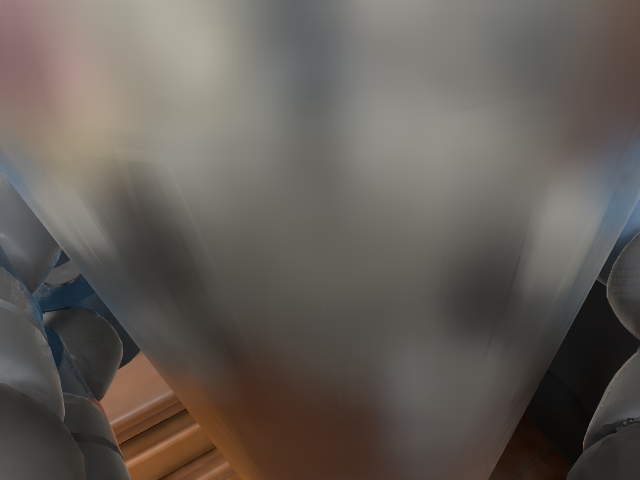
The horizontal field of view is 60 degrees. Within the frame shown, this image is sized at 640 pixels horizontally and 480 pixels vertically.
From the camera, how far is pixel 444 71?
31 mm

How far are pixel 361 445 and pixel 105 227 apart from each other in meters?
0.050

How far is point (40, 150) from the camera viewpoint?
40 mm

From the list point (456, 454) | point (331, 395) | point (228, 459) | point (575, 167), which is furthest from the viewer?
point (228, 459)

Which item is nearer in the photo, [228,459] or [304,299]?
[304,299]

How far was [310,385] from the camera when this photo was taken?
61 millimetres

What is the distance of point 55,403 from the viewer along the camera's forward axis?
0.206ft

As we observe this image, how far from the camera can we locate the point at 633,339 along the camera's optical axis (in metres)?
0.505

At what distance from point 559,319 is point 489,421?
2.5 centimetres

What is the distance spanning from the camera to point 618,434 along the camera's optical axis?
0.201 feet

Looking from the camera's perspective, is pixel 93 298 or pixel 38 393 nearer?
pixel 38 393

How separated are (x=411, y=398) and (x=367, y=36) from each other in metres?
0.047

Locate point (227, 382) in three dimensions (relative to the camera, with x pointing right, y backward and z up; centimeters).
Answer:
(-1.1, -6.6, -1.7)

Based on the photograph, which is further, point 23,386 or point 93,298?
point 93,298

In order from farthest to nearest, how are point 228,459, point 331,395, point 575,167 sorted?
point 228,459, point 331,395, point 575,167

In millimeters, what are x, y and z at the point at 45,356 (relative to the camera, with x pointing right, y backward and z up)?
(-32, -64, -14)

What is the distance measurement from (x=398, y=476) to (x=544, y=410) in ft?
2.426

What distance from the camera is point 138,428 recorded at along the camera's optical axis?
31.0 cm

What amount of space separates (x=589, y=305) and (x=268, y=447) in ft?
1.768

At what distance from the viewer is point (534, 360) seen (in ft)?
0.246

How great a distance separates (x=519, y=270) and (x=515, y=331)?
0.047 ft

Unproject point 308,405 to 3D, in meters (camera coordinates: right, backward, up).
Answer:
(-0.001, -0.066, -0.020)

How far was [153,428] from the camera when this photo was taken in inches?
12.77
